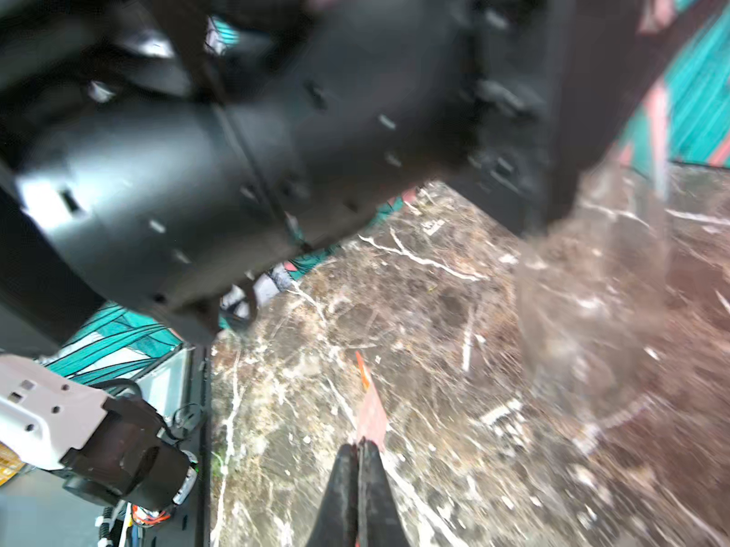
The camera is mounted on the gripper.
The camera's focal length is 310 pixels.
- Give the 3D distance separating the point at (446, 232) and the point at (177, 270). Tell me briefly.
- Just about 486 mm.
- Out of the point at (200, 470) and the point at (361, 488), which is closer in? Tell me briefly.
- The point at (361, 488), by the look of it.
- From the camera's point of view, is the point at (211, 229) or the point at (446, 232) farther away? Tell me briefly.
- The point at (446, 232) is deeper.
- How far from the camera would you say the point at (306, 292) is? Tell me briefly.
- Maybe 564 mm.
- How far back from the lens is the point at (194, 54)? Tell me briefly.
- I'd estimate 62 mm.
